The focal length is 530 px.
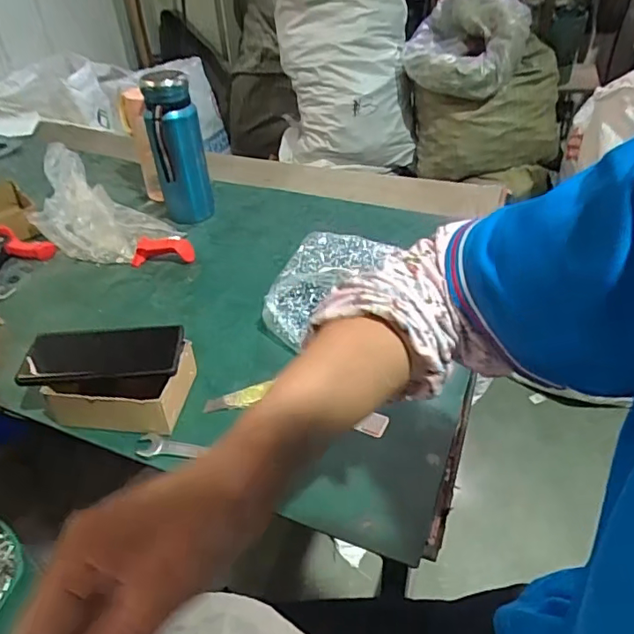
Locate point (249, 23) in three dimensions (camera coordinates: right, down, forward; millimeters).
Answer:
(-189, -826, 1492)

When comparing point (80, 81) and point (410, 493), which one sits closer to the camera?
point (410, 493)

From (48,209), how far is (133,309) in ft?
0.657

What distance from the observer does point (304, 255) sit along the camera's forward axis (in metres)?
0.759

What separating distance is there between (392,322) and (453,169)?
59.59 inches

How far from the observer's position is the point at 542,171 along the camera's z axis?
1.617m

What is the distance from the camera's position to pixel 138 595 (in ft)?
0.660

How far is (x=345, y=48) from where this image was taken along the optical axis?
1.412 metres

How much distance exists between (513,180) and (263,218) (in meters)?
1.075

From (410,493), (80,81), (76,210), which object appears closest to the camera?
(410,493)

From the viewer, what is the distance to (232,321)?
68.1 centimetres

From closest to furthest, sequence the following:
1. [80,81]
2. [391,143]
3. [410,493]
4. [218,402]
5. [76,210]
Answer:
1. [410,493]
2. [218,402]
3. [76,210]
4. [80,81]
5. [391,143]

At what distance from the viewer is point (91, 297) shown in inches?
27.42

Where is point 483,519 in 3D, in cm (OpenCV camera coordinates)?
(44.9, 54.4, 142.7)

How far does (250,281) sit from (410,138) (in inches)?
51.33

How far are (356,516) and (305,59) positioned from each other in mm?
1283

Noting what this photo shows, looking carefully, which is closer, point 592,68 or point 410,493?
point 410,493

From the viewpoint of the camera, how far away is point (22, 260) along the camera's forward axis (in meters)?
0.727

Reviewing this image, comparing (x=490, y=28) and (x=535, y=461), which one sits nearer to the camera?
(x=490, y=28)

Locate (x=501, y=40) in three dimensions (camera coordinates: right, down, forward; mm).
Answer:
(396, -592, 1137)

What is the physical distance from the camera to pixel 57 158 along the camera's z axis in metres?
0.745

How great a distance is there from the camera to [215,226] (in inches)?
34.12

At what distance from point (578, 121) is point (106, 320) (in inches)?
47.92
